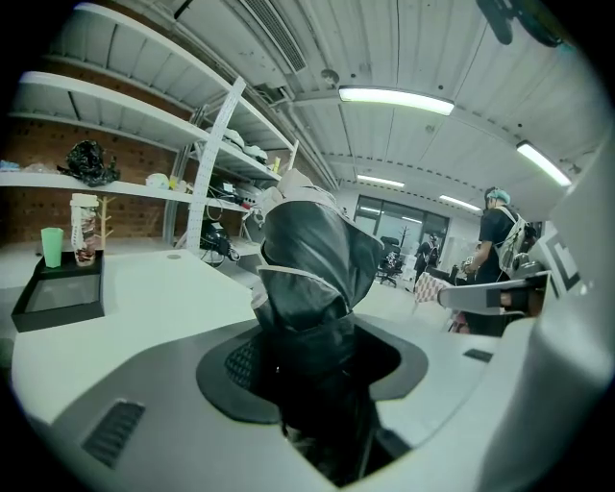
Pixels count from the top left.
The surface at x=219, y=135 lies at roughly 0.768 m from the camera.
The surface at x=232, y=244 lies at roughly 1.402 m from the camera.
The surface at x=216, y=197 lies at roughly 1.000 m from the camera.
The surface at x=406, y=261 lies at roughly 4.102 m from the camera.
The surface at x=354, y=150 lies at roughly 2.827 m from the camera.
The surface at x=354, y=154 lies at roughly 2.990 m from the camera.
